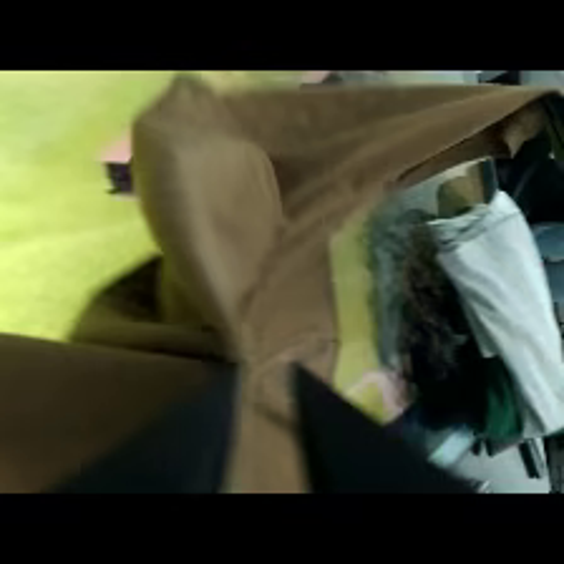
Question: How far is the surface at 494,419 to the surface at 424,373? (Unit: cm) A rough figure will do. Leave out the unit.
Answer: 12

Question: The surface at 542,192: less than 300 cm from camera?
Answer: yes

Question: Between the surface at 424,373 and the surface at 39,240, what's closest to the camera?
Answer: surface at 39,240

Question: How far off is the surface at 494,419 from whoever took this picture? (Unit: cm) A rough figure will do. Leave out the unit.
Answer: 85

